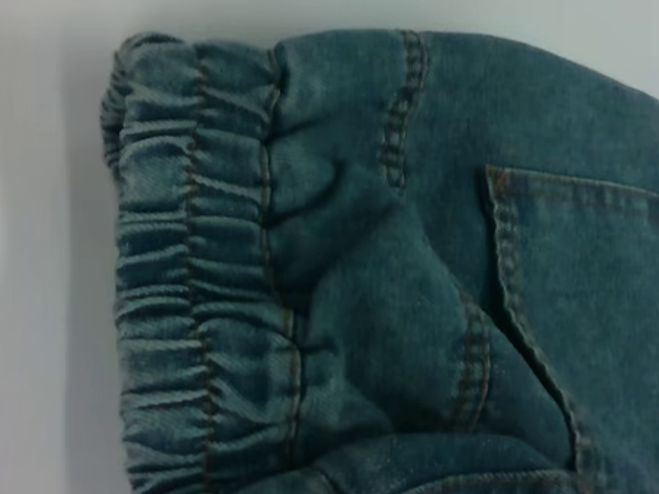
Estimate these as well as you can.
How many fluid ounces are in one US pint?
There are 16 US fluid ounces in one US pint.
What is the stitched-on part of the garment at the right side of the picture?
A pocket
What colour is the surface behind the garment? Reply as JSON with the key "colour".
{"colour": "light grey"}
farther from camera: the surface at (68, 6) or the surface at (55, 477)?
surface at (68, 6)
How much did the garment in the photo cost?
I can't tell its price from the photo.
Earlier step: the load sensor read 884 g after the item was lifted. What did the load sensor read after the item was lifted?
884 g
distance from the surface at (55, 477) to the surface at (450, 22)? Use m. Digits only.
0.202
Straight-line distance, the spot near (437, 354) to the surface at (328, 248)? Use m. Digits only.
0.041
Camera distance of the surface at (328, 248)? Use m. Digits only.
0.245
